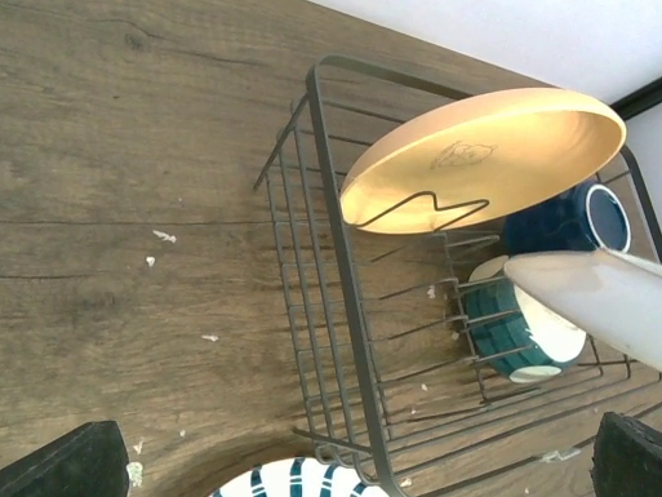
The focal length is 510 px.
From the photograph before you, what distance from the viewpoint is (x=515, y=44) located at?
611 millimetres

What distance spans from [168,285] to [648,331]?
0.875 ft

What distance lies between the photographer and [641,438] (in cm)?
7.7

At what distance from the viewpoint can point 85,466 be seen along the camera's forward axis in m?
0.083

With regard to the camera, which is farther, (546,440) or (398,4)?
(398,4)

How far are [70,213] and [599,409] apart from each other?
54.3 centimetres

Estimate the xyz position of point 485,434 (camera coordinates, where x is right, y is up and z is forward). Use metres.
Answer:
(0.135, -0.162, 0.428)

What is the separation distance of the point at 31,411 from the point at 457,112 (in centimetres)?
26.9

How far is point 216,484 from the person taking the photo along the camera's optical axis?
0.294 meters

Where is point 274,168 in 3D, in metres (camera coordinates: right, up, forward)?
(-0.043, 0.061, 0.395)

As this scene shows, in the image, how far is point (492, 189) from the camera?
0.418 meters

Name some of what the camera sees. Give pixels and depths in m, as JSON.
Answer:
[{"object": "floral plate", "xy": [661, 319], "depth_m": 0.225}, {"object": "dish rack", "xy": [333, 198], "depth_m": 0.266}]

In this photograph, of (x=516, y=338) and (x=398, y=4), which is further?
(x=398, y=4)

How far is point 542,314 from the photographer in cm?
39.3

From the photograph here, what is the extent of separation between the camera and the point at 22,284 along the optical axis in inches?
10.85

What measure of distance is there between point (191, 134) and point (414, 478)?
30.1 centimetres

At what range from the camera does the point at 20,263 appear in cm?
27.8

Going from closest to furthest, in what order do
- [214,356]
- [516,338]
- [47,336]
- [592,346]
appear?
[47,336] < [214,356] < [516,338] < [592,346]
